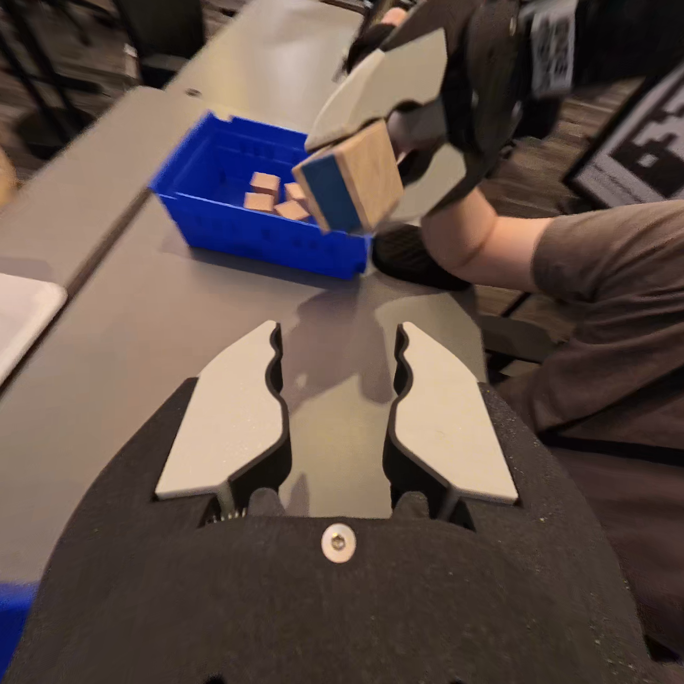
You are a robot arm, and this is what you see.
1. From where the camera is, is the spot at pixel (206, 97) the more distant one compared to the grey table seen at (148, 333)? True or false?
true
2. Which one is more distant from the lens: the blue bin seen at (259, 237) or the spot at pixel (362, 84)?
the blue bin seen at (259, 237)
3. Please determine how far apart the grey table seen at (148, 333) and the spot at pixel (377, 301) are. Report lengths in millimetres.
~325 mm
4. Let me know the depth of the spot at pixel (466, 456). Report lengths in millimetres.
~69 mm
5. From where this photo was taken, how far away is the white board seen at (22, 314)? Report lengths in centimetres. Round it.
~36 cm
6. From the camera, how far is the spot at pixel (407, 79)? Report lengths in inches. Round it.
~6 in
